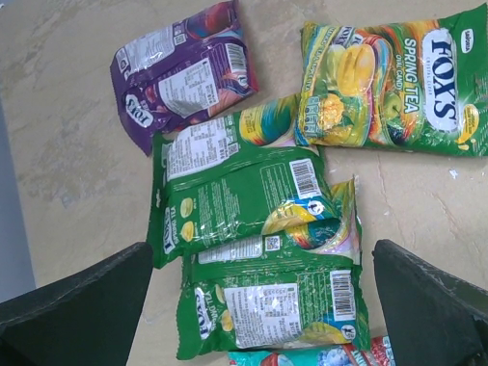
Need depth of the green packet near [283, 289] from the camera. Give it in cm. roughly 28.6 centimeters
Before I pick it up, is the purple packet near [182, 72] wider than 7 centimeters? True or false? true
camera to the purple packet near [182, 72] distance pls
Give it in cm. roughly 36.8 centimeters
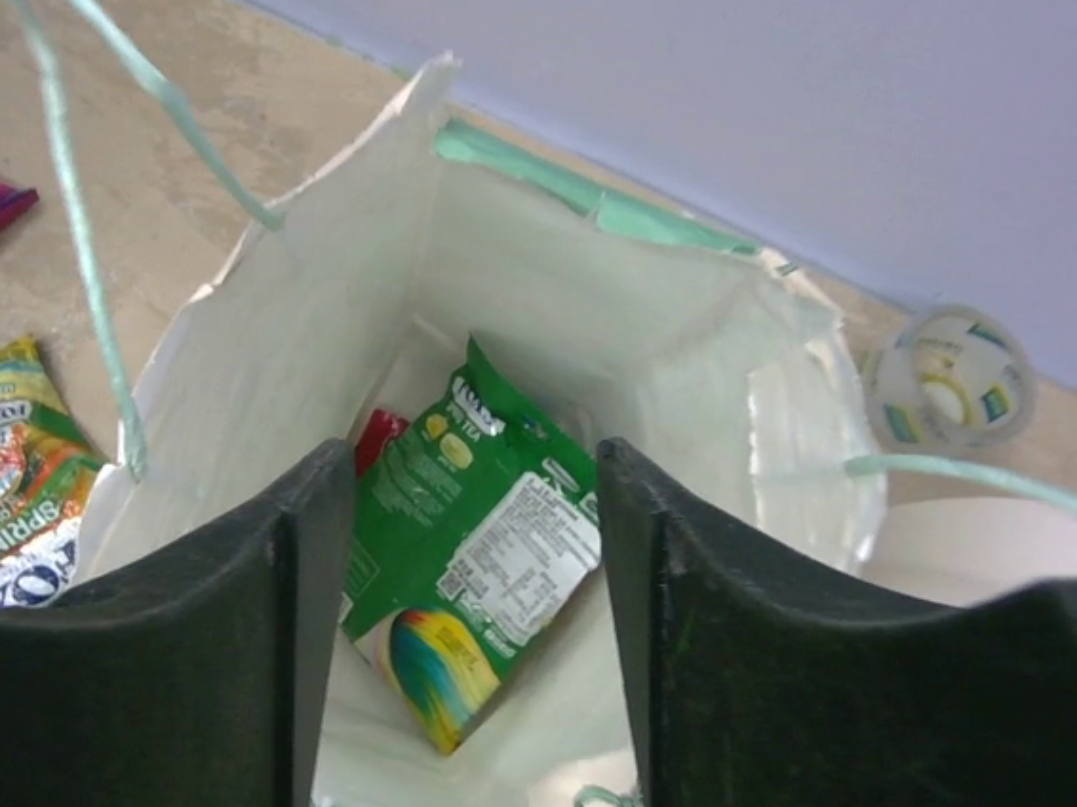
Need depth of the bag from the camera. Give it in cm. roughly 29.8 centimeters
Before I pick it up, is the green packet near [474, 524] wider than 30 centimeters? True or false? false
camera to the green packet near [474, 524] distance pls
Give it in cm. roughly 36.7 centimeters
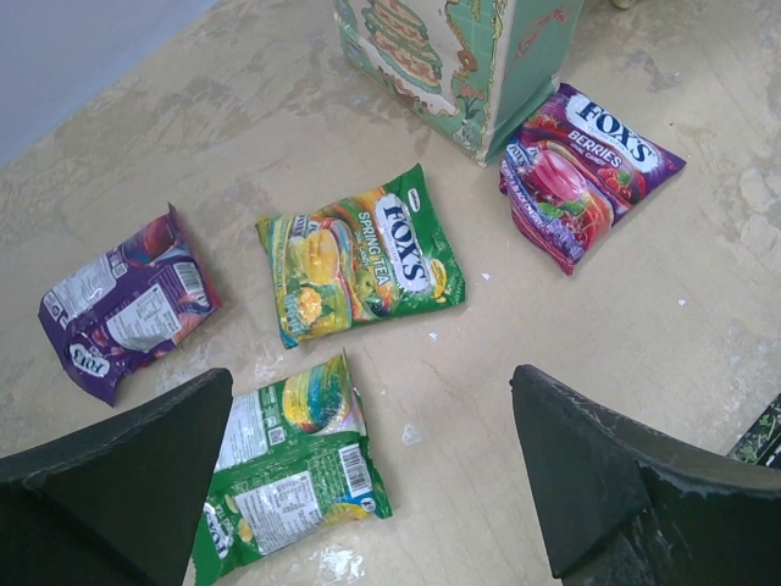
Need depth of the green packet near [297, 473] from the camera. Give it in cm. roughly 35.5 centimeters
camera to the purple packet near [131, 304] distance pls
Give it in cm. roughly 41.9 centimeters
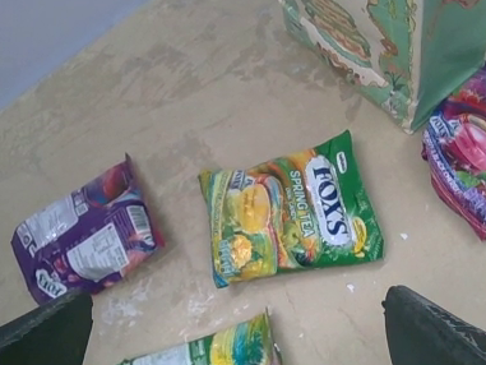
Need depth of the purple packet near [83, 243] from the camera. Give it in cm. roughly 51.1 centimeters
